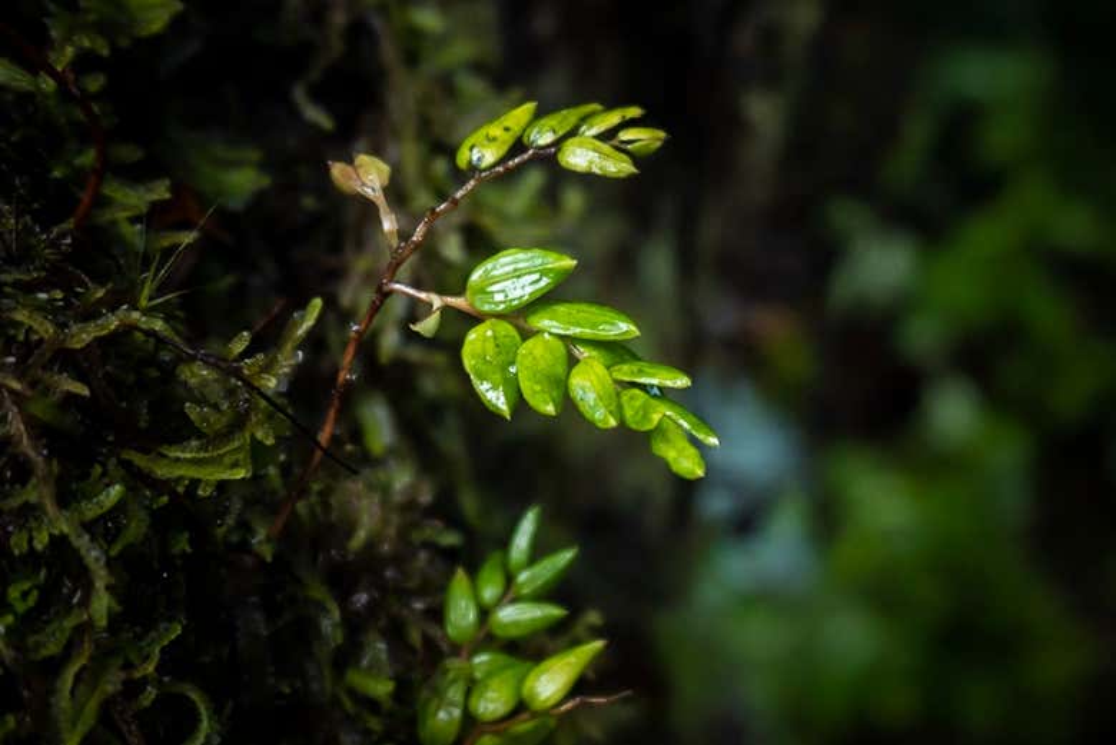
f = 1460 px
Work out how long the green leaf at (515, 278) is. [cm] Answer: 2.0 centimeters.
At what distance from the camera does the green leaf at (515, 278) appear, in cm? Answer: 25.7 centimeters.
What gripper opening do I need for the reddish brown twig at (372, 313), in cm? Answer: 0.2 centimeters.
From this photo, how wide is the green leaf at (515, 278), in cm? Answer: 1.0 centimeters.
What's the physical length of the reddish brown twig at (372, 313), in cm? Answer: 8.0 centimeters.
